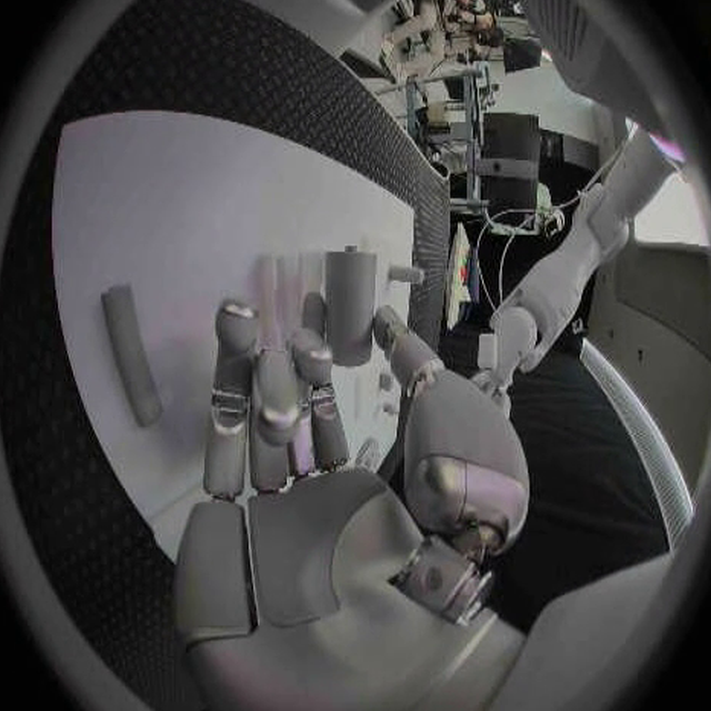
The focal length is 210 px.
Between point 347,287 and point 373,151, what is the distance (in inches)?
6.57

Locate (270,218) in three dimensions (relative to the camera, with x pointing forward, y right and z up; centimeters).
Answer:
(11.1, -5.3, 6.9)

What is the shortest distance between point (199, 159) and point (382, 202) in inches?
7.64

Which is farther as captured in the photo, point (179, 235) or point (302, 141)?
point (302, 141)

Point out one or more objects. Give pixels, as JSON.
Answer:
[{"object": "flat grey bar", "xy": [130, 353]}]

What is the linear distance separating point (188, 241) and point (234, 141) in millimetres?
53

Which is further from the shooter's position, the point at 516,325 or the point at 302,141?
the point at 516,325

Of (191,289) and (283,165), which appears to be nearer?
(191,289)

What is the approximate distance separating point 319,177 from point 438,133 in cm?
111.4

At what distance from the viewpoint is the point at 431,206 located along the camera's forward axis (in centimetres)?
37.4

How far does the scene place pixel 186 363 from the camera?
8.7cm

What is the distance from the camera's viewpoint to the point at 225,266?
3.75 inches

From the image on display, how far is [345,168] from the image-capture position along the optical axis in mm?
154

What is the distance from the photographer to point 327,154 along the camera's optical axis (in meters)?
0.138

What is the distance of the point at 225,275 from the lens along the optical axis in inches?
3.79

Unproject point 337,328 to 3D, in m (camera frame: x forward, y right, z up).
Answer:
(0.129, -0.011, 0.014)

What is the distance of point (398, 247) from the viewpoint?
267 mm

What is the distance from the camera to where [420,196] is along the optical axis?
0.317 metres
